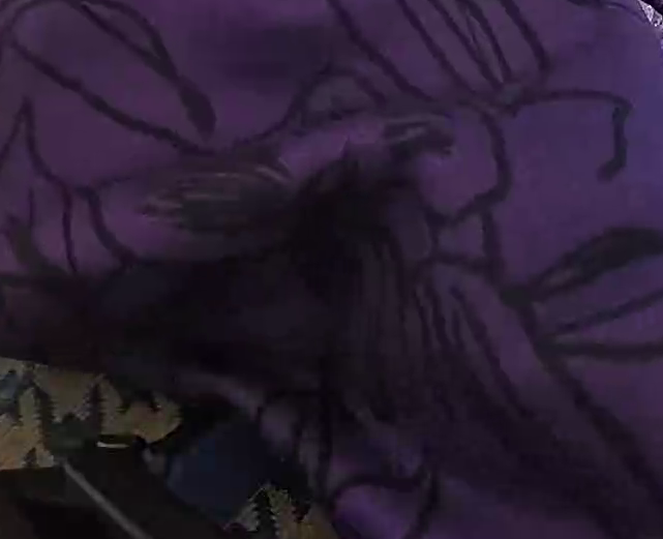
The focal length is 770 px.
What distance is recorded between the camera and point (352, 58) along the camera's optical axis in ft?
0.452

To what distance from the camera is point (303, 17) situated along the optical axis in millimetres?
140

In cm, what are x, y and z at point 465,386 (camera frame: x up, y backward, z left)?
(-1.8, -11.5, -2.0)

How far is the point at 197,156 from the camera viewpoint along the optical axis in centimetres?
13.7

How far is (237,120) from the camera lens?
14.0cm

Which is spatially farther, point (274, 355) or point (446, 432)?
point (274, 355)

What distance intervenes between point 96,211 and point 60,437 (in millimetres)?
54

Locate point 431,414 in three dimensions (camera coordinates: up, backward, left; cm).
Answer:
(-2.3, -11.9, -1.5)

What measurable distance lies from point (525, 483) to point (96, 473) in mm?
63

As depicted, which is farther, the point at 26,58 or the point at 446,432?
the point at 26,58

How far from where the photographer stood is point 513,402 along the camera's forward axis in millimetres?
111

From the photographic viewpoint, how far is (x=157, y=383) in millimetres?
145

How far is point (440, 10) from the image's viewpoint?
0.452 feet

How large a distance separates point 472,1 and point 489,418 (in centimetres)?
7.7

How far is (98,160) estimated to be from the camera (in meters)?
0.142

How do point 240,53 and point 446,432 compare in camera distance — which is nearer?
point 446,432

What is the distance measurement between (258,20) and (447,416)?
0.080 metres

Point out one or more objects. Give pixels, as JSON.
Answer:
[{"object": "purple garment", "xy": [364, 115]}]
